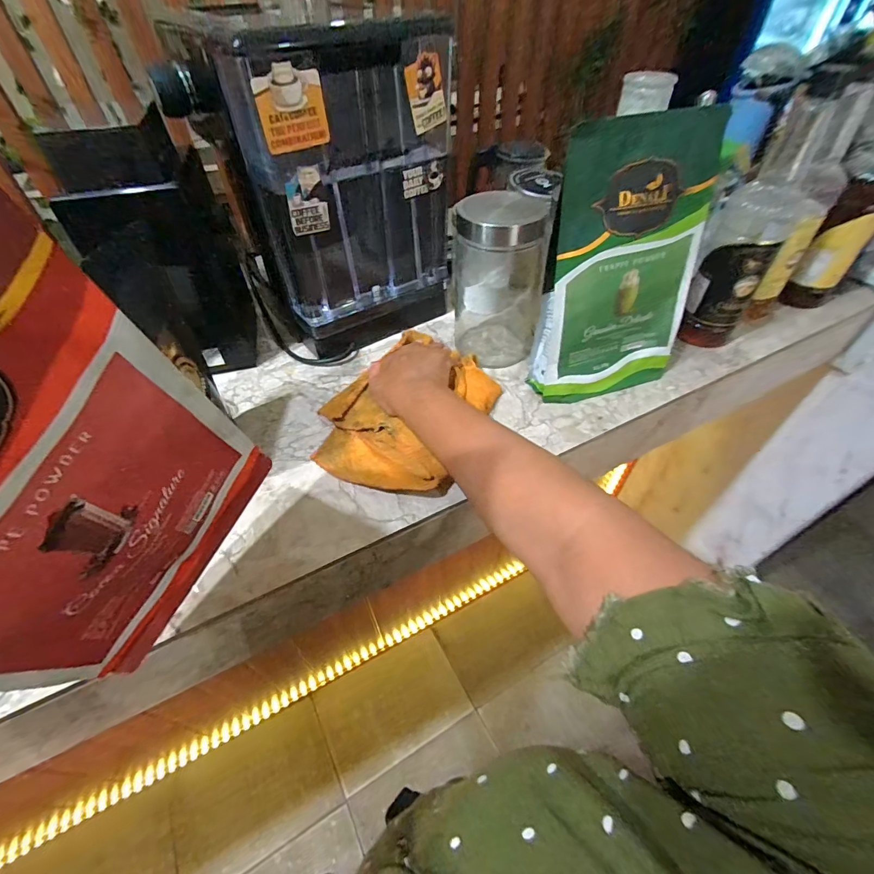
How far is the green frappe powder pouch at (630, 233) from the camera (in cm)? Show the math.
Opposite edges: (652, 112), (598, 396)
Real size ≈ 29.9 cm
Apparent size = √((652 - 598)² + (396 - 112)²) = 289 px
Focal length ≈ 430 px
Depth = focal length · real size / apparent size = 430 · 29.9 / 289 = 44.5 cm
